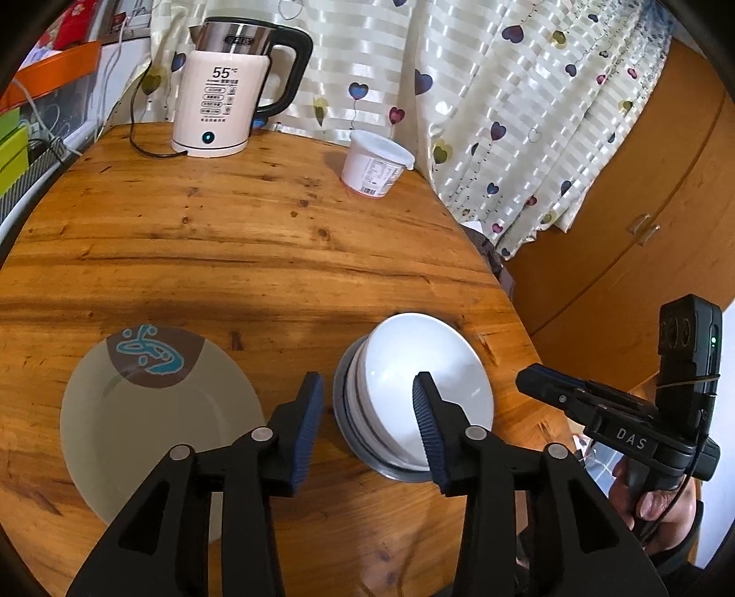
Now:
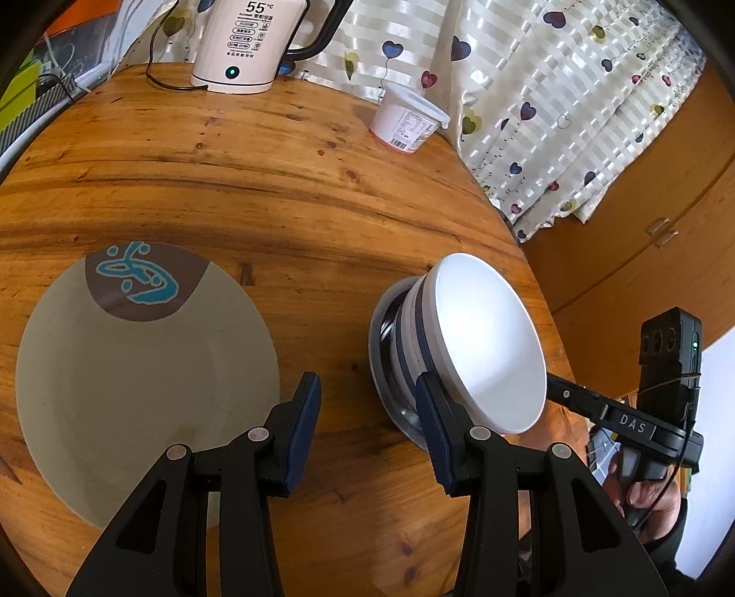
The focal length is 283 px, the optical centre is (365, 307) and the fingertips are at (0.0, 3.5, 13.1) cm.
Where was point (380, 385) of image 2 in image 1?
[344, 428]
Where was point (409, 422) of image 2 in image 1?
[373, 456]
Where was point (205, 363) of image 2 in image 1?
[209, 418]
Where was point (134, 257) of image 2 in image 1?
[146, 338]
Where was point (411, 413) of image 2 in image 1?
[372, 449]
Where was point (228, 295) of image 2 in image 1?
[222, 365]
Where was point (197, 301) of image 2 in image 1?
[199, 370]
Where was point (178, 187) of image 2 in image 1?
[170, 264]
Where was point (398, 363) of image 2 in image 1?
[356, 406]
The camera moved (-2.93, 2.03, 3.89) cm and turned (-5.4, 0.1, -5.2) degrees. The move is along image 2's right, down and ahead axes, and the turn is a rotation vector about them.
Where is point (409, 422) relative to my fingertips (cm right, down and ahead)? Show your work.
In image 1: (373, 456)
Lens distortion: too large to triangulate
Estimated depth ≈ 13.5 cm
Right of the camera ≈ 2.3 cm
Down from the camera ≈ 5.9 cm
From the fingertips = (right, down, depth) - fingertips = (2.3, 5.9, 13.5) - (0.0, 3.5, 13.1) = (2.3, 2.4, 0.4) cm
Between the fingers? no
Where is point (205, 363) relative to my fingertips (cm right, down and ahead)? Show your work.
In image 1: (209, 418)
Lens distortion: too large to triangulate
Estimated depth ≈ 11.8 cm
Right of the camera ≈ -7.7 cm
Down from the camera ≈ 2.7 cm
From the fingertips = (right, down, depth) - fingertips = (-7.7, 2.7, 11.8) - (0.0, 3.5, 13.1) = (-7.7, -0.8, -1.3) cm
Between the fingers? no
